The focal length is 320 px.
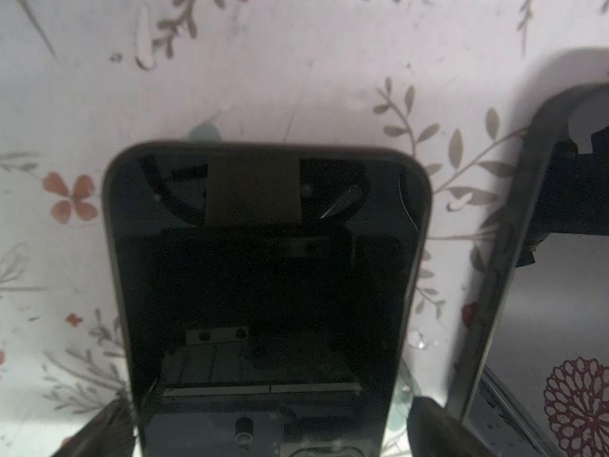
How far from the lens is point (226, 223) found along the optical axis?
0.233 ft

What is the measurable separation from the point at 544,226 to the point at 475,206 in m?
0.015

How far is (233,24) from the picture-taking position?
0.214 feet

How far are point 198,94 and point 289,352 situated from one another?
0.208 ft

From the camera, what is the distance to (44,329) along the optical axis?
7.8 centimetres

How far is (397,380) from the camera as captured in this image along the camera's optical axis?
101mm

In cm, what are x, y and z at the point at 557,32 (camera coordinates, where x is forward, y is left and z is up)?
(7.7, -5.6, 4.1)

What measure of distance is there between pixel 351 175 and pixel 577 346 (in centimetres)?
8.4

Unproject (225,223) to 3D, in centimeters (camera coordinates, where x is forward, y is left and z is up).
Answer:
(7.1, 1.9, 0.1)

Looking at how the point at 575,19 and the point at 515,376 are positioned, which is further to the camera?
the point at 515,376

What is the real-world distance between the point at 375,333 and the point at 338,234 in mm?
29

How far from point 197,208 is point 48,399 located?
0.074m

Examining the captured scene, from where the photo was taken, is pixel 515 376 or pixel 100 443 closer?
pixel 100 443

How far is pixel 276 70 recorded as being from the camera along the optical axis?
0.227 ft

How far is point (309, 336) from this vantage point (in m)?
0.083

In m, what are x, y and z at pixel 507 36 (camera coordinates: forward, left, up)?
(0.075, -0.044, 0.040)

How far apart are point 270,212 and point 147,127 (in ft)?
0.108

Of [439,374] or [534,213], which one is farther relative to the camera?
[439,374]

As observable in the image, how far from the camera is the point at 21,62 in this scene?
2.38 inches

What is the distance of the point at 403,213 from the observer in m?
0.077

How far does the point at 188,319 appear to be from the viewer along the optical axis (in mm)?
77
